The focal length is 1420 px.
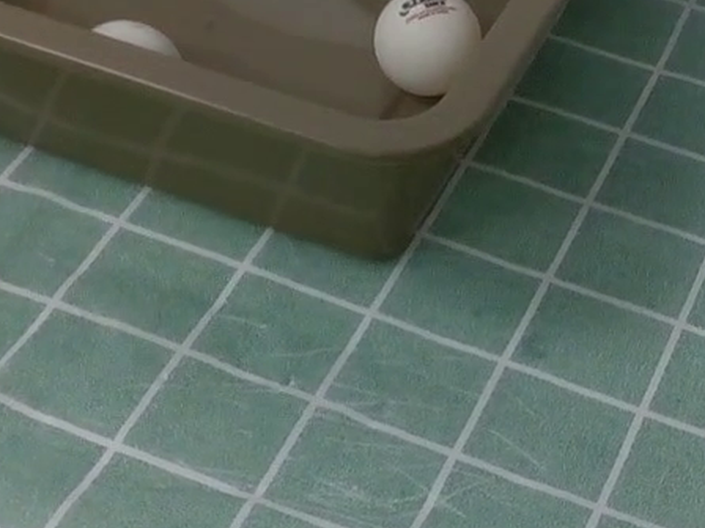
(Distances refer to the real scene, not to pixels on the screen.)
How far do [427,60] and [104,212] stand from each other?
126 millimetres

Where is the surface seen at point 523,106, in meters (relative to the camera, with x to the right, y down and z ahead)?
(0.065, -0.060, 0.539)

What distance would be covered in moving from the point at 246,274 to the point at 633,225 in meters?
0.136

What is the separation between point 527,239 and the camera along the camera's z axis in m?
0.496

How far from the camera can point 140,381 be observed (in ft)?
1.512

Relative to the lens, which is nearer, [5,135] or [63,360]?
[63,360]

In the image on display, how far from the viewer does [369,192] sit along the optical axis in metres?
0.446

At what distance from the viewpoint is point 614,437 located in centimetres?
44.0

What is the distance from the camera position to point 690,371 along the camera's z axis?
45.6 cm

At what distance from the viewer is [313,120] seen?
412 millimetres

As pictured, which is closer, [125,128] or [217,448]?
[217,448]

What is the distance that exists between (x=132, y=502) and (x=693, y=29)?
294mm

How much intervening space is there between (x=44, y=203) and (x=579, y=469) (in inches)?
8.28

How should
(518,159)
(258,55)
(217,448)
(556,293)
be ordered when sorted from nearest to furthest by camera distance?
(217,448) → (556,293) → (518,159) → (258,55)

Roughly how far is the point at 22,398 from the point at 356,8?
215 millimetres

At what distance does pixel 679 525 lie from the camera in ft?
1.372

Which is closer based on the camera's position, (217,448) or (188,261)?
(217,448)

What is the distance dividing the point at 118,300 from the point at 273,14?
152mm

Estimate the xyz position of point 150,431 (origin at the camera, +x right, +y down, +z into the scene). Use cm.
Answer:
(-6.2, 5.2, 44.8)

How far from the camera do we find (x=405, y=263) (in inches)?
19.31

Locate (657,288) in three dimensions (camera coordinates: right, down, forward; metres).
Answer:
(0.104, 0.008, 0.480)

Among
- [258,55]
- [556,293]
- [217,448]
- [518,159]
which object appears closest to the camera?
[217,448]

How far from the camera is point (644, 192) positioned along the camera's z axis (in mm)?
509
